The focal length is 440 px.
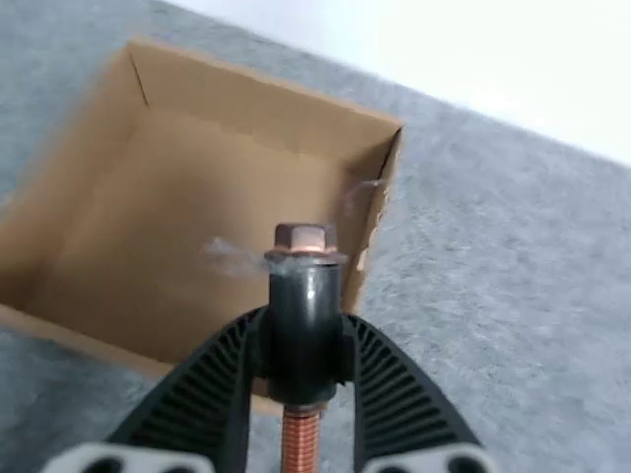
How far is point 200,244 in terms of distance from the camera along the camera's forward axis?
25.3 cm

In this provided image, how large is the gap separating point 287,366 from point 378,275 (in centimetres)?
14.7

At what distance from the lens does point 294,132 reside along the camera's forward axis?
27.9 centimetres

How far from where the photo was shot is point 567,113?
303 mm

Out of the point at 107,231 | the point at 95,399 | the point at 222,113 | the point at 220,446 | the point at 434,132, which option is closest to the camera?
the point at 220,446

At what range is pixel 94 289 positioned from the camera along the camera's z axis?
234 millimetres

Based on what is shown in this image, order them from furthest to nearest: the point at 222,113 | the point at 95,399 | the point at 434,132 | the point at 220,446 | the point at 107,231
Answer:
the point at 434,132
the point at 222,113
the point at 107,231
the point at 95,399
the point at 220,446

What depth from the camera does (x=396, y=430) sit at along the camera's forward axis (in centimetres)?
8.7

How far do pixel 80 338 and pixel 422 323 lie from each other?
0.167 metres

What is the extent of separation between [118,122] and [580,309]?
292mm

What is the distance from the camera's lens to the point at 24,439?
0.203 meters

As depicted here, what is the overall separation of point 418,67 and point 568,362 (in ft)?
0.689

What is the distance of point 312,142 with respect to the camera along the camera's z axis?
0.925 ft

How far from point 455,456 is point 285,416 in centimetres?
5.5

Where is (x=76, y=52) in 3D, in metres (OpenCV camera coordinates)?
(-0.172, -0.127, 0.306)

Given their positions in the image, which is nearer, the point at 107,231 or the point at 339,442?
the point at 339,442

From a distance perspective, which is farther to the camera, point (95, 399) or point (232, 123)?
point (232, 123)

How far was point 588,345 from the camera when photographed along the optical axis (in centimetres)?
25.6

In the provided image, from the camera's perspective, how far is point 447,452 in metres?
0.077

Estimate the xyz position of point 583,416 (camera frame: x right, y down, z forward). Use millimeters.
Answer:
(136, 95, 237)

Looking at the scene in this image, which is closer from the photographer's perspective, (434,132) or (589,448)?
(589,448)

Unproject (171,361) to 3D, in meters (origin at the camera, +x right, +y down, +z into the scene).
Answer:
(-0.078, 0.062, 0.224)

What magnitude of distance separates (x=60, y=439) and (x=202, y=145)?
176mm
